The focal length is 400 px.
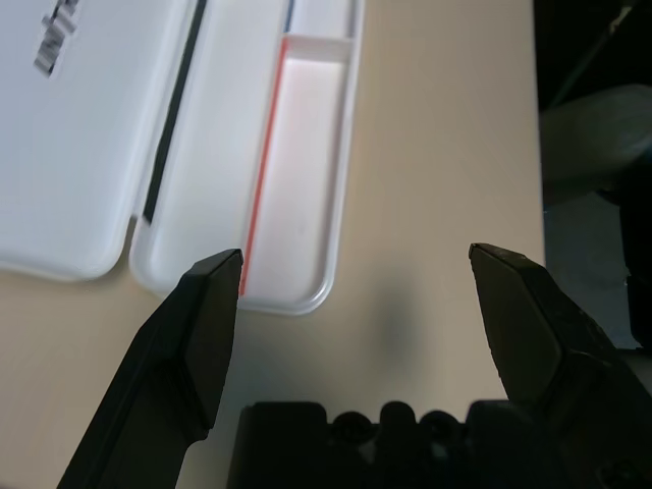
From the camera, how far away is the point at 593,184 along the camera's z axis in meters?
0.356

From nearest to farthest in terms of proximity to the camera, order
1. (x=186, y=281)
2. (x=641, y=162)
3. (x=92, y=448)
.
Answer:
(x=92, y=448) < (x=186, y=281) < (x=641, y=162)

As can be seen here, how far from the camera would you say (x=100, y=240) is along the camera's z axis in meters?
0.161

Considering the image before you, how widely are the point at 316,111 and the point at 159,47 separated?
8.1cm

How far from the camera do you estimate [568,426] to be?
0.252 ft

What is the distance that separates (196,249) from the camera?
7.07 inches

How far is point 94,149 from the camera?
16.1 cm

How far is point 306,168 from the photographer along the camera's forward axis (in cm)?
19.4

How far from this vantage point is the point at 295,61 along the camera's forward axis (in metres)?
0.211

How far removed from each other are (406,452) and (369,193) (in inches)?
5.79

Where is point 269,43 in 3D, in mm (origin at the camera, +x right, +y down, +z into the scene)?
(-30, -108, 212)

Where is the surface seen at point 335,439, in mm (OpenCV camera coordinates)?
(2, 30, 62)

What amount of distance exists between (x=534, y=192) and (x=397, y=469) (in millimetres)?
179

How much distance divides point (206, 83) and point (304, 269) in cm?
10.9

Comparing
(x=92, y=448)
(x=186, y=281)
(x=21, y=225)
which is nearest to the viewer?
(x=92, y=448)

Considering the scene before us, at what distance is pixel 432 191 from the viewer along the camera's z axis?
19.6 centimetres

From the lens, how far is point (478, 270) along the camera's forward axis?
0.118 m

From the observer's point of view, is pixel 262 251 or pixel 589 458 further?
pixel 262 251

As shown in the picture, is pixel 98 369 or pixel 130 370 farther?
pixel 98 369

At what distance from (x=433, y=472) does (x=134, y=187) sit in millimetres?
166

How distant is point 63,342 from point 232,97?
0.136 metres

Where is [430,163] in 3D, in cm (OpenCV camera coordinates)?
(5.2, -4.2, 20.0)

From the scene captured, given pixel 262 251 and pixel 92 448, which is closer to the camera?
pixel 92 448
